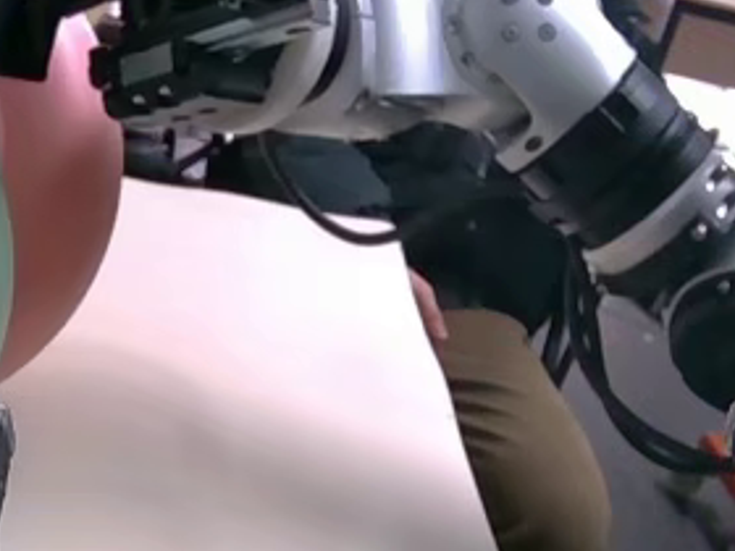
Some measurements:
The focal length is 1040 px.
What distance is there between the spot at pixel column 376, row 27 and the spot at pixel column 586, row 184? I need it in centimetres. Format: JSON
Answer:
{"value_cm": 9.2}
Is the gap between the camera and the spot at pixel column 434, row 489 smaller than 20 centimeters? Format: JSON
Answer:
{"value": false}
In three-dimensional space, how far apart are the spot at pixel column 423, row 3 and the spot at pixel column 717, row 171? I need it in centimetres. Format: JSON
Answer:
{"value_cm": 11.6}
